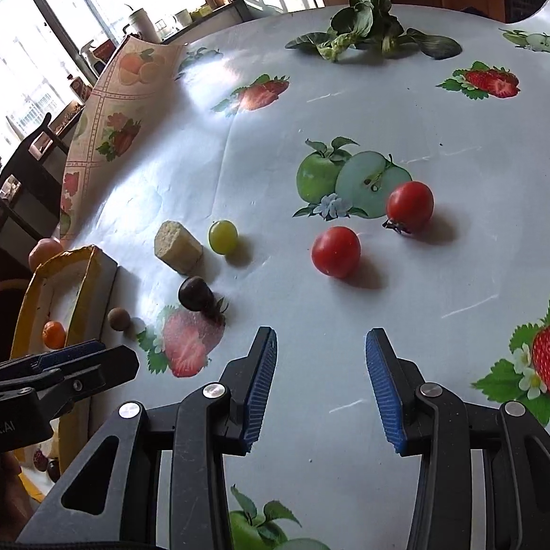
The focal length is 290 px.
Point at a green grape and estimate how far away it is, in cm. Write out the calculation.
Pixel: (221, 236)
Endpoints: (223, 220), (223, 255)
Size in the image = 255 − 220 = 35 px
Real size ≈ 2.7 cm
Depth = focal length × real size ÷ size in the image = 290 × 2.7 ÷ 35 = 22.4 cm
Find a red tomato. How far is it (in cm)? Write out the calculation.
Pixel: (335, 253)
Endpoints: (328, 275), (344, 226)
Size in the image = √((344 − 328)² + (275 − 226)²) = 52 px
Real size ≈ 3.1 cm
Depth = focal length × real size ÷ size in the image = 290 × 3.1 ÷ 52 = 17.3 cm
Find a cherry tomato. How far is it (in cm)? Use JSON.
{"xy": [411, 202], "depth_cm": 16.7}
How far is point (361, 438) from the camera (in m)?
0.128
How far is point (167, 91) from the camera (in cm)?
36.3
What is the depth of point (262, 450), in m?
0.139
